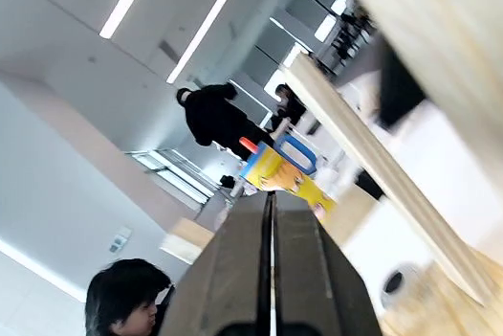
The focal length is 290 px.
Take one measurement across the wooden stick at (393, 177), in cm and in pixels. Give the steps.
Real span ≈ 1.5 cm
Endpoints: (382, 187), (402, 170)
Span in the image = √((402 - 382)² + (187 - 170)²) = 26 px
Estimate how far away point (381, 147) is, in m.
0.17
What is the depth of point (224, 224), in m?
0.07
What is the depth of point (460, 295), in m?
0.23
